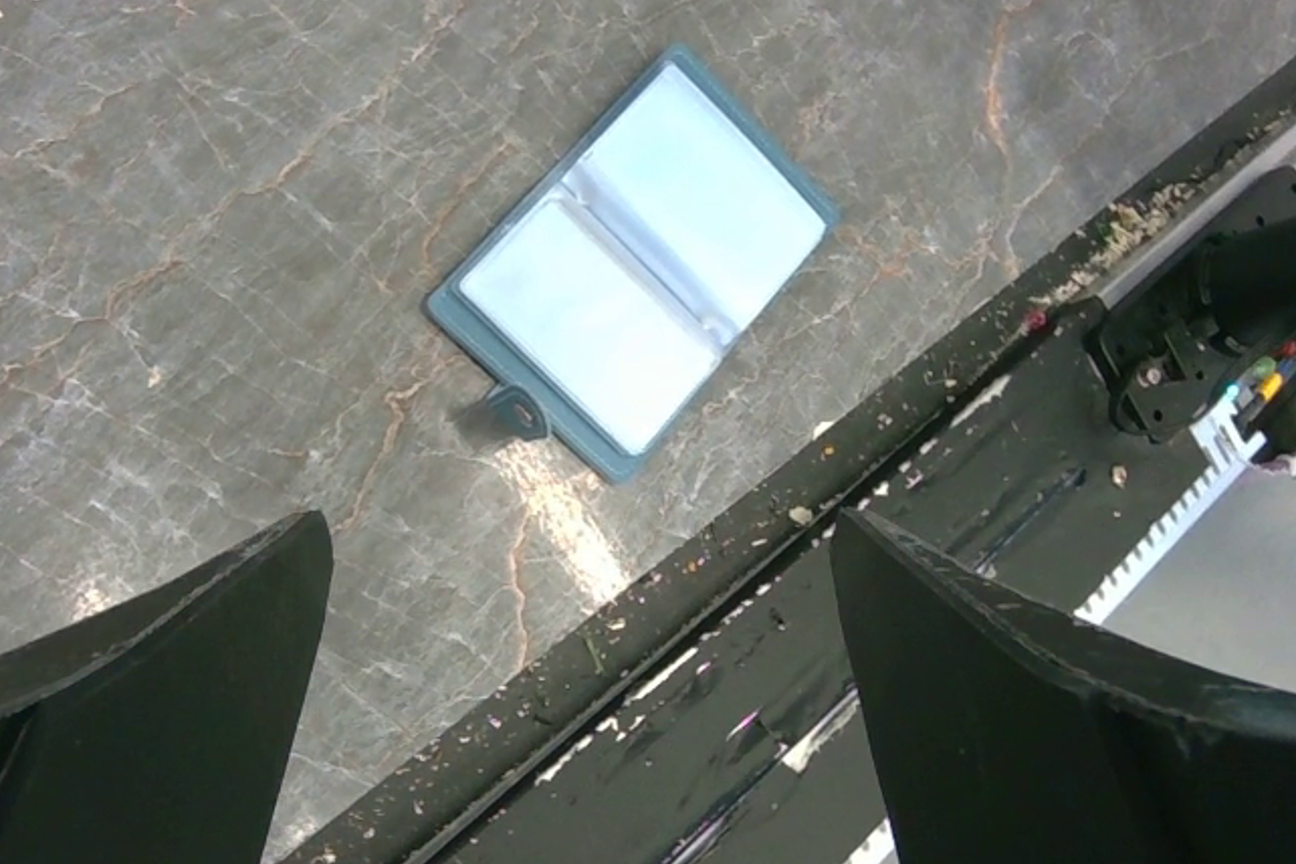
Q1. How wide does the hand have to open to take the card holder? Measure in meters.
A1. 0.100

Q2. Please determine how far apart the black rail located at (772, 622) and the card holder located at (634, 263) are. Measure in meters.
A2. 0.159

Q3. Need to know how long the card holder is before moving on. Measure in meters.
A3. 0.150

